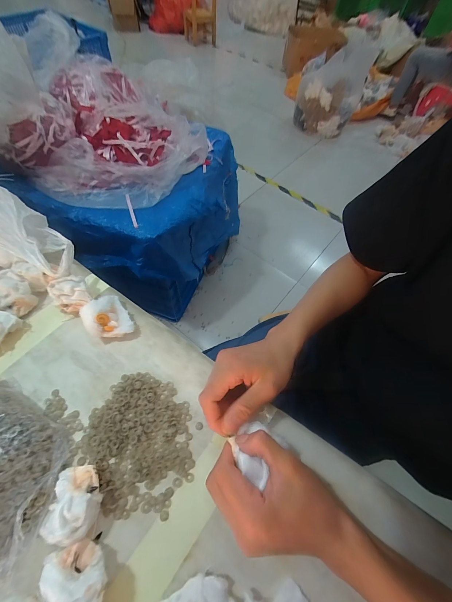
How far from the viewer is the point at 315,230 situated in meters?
1.467

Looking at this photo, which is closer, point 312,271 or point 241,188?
point 312,271

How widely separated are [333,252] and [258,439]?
1405 millimetres

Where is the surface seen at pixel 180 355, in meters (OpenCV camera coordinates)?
(-0.062, 0.075, 0.338)

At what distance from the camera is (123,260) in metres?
0.790

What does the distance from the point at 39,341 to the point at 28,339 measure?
16 millimetres

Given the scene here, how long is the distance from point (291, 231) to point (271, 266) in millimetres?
298

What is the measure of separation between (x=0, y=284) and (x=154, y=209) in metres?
0.469

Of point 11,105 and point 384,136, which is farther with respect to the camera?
point 384,136

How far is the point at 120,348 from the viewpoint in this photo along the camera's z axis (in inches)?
13.54

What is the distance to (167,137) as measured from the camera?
0.801 meters

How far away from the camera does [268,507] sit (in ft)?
0.659

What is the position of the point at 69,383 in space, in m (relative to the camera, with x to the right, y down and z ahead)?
(-0.202, 0.107, 0.318)

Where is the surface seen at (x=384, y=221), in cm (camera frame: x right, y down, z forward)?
(22.3, -11.1, 34.5)

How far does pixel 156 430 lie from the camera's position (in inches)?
11.45

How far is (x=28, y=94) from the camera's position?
62.3 cm

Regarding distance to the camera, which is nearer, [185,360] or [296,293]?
[185,360]

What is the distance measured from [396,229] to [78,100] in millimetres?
1012

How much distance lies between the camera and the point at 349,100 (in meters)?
1.898

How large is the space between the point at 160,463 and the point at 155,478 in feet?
0.046

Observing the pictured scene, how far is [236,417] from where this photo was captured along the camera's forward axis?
248 millimetres

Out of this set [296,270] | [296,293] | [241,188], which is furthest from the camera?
[241,188]

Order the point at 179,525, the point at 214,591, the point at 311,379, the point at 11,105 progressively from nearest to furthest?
1. the point at 214,591
2. the point at 179,525
3. the point at 311,379
4. the point at 11,105
